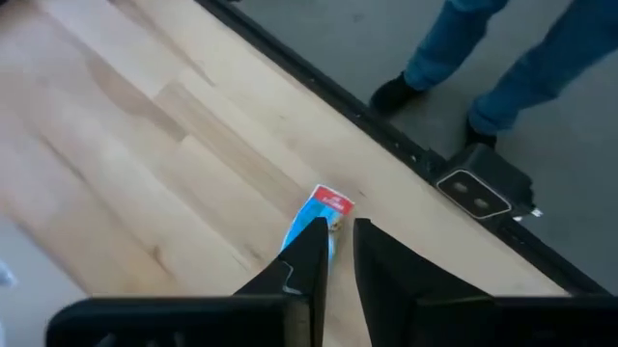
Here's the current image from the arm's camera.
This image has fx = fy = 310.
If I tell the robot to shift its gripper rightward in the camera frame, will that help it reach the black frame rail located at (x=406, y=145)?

yes

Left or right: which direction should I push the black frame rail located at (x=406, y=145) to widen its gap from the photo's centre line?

right

